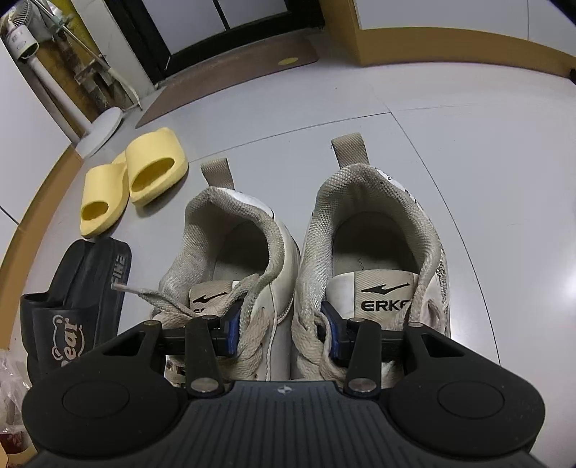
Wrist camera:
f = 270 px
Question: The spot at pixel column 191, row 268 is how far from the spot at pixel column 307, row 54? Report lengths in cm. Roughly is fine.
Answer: 70 centimetres.

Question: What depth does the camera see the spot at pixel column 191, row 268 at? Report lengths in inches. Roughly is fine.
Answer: 7 inches.

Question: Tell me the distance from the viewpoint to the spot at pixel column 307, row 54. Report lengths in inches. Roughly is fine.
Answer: 24 inches.

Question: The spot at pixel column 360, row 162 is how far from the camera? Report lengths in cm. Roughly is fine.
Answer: 15 centimetres.

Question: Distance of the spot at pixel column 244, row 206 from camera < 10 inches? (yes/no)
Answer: Yes.

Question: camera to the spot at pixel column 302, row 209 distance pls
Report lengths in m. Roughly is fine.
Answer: 0.30 metres.

